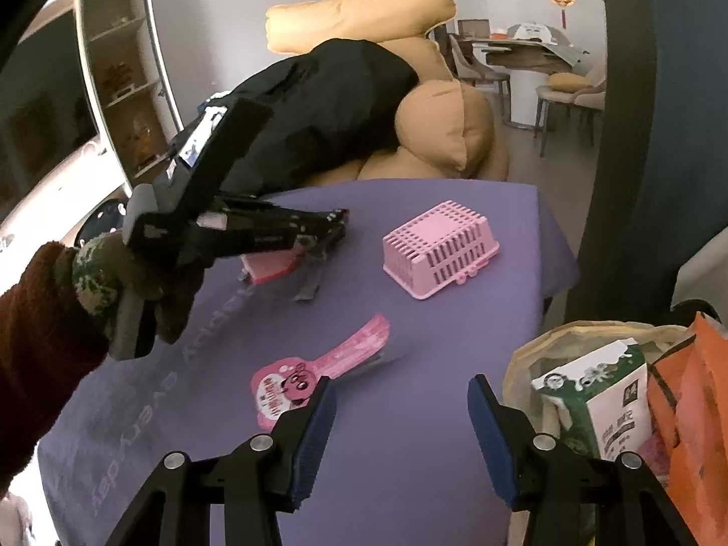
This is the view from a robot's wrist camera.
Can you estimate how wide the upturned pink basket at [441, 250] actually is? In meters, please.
0.086 meters
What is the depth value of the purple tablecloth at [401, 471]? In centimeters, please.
14.2 centimeters
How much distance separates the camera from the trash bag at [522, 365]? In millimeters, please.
153 millimeters
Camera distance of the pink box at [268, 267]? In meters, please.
0.277 meters
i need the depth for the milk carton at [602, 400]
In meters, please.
0.129 meters
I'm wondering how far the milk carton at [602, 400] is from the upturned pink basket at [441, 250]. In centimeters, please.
14.3 centimeters
